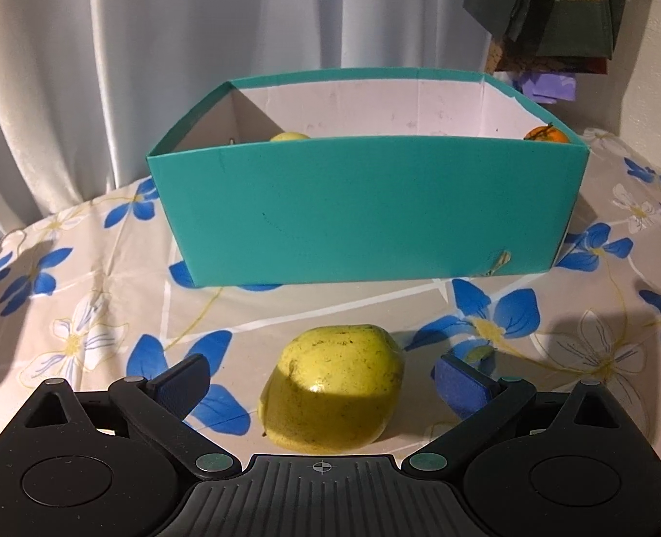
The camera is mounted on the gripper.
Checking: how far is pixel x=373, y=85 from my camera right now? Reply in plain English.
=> The z-distance from the camera to pixel x=373, y=85 is 13.8 in.
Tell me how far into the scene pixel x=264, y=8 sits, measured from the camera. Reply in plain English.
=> The distance from the camera to pixel x=264, y=8 is 15.1 in.
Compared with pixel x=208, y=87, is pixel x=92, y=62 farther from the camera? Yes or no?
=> No.
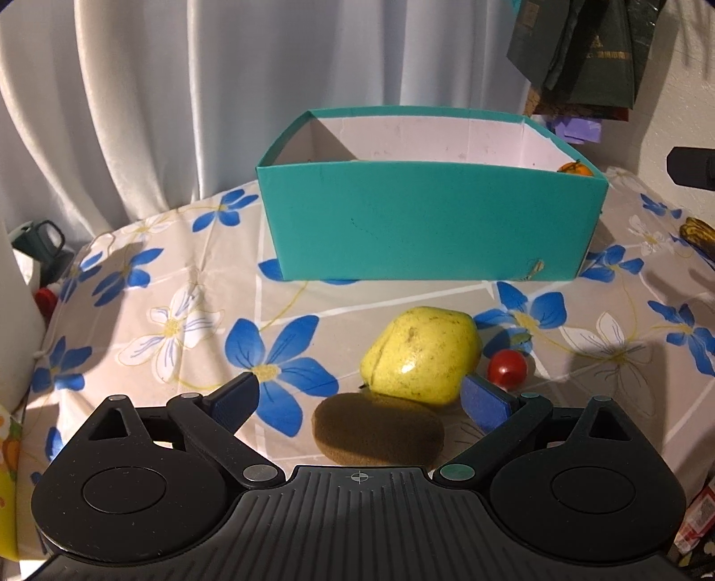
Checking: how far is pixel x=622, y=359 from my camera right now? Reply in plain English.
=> The z-distance from the camera to pixel x=622, y=359 is 8.1 in.
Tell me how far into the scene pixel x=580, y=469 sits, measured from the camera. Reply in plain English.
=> The distance from the camera to pixel x=580, y=469 is 2.1 in.
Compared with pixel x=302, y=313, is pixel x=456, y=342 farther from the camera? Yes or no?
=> No.
